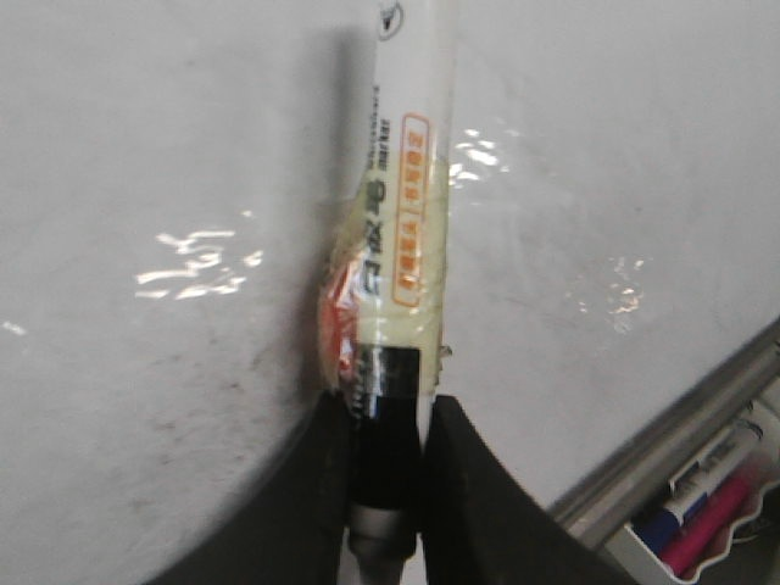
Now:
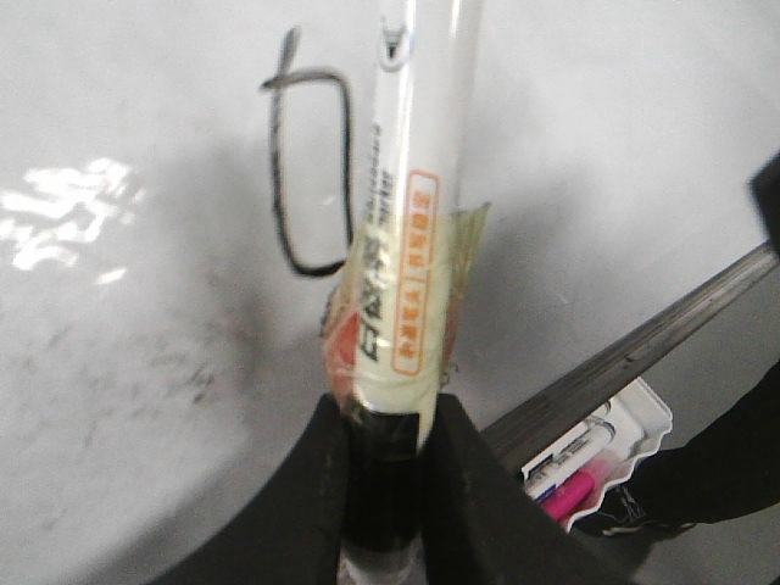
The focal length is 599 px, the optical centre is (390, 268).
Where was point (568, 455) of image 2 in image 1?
[715, 461]
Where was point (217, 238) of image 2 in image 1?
hidden
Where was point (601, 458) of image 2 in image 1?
[751, 463]
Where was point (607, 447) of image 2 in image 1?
[756, 451]
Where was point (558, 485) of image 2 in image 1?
[710, 494]
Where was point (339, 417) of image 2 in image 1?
on the gripper
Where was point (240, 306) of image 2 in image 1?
hidden
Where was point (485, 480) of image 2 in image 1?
on the gripper
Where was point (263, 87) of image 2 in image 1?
hidden
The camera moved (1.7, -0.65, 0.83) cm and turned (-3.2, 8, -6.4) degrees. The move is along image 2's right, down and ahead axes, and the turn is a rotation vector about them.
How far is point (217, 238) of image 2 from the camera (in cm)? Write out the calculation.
In image 1: hidden, so can't triangulate
Depth by eye ≈ 13.2 cm
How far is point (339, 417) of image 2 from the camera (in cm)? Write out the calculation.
In image 1: it moves with the camera, so can't triangulate
Depth by eye ≈ 10.1 cm
